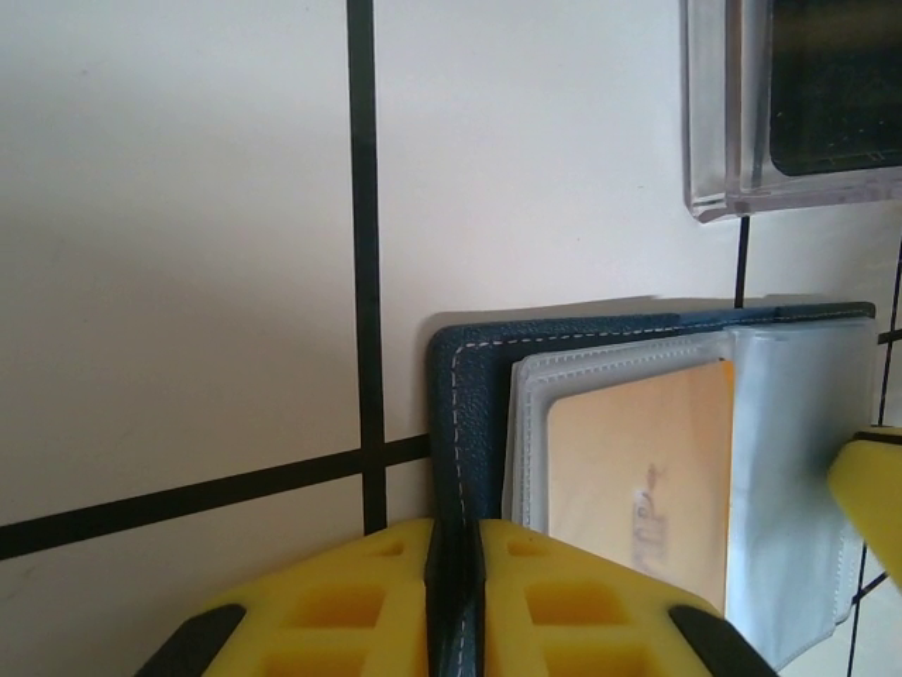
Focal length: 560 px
Measure how far the dark card at pixel (832, 85) sits above or below the gripper's centerline in the wrist view. In millimetres, please. No need to be exact.

Estimate: 69 mm up.

If I wanted my jaws lined up with the dark card at pixel (832, 85), how far would I slide sideways? In millimetres, please. No need to be exact.

My estimate is 77 mm right.

how far till the fingertips are even with the dark card at pixel (832, 85)
In millimetres, please. No need to be exact.

That'd be 57 mm.

